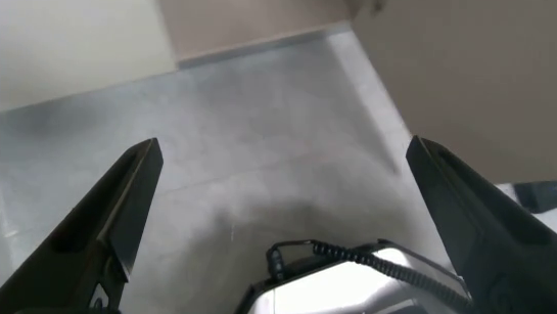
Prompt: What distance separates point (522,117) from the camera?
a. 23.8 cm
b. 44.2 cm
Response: b.

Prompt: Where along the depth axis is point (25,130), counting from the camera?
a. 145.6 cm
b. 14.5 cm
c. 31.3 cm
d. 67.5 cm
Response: d.

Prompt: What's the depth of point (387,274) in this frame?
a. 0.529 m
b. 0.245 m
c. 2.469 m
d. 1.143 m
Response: a.

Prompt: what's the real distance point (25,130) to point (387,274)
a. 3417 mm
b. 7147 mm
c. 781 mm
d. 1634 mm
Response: c.

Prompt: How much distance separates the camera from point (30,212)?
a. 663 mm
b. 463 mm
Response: a.

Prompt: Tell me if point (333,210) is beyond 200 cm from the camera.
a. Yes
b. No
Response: b.

